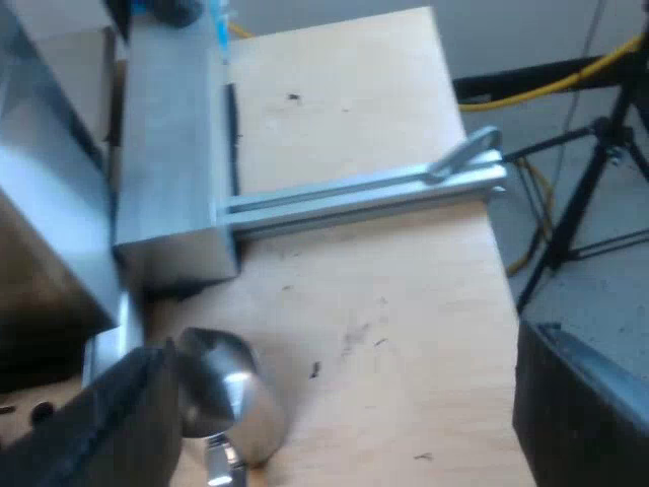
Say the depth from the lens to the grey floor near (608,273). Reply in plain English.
From the viewpoint of this photo, the grey floor near (608,273) is 54.4 inches away.
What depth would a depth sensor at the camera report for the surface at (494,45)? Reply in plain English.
Measured from the camera, the surface at (494,45) is 58.7 inches away.
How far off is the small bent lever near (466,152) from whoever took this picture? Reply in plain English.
Relative to the camera, the small bent lever near (466,152) sits at a depth of 21.1 inches.
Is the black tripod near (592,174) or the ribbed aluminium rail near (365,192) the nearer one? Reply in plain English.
Comparing how far the black tripod near (592,174) and the ribbed aluminium rail near (365,192) are from the camera, the nearer is the ribbed aluminium rail.
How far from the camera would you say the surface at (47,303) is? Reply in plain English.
As far as I can tell, the surface at (47,303) is 16.9 inches from the camera.
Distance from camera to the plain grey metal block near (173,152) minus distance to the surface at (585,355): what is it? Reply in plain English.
Along the depth axis, the plain grey metal block near (173,152) lies beyond the surface at (585,355) by 16.7 inches.
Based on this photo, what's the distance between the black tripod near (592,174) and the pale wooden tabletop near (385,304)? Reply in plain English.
The black tripod near (592,174) and the pale wooden tabletop near (385,304) sit about 26.9 inches from each other.
